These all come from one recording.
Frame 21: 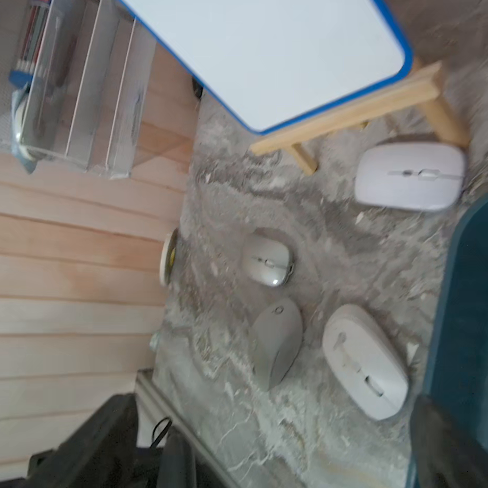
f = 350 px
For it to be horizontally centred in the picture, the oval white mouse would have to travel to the left.
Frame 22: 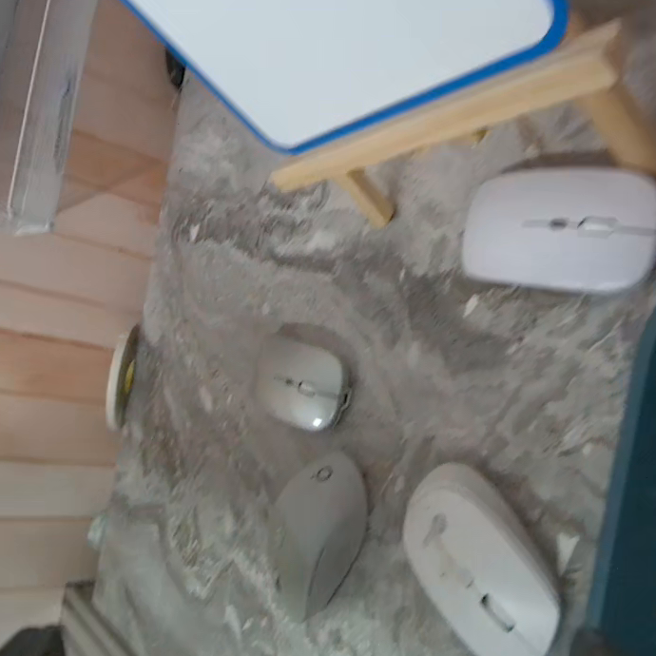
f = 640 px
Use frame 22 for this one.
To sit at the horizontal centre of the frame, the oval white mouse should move left.
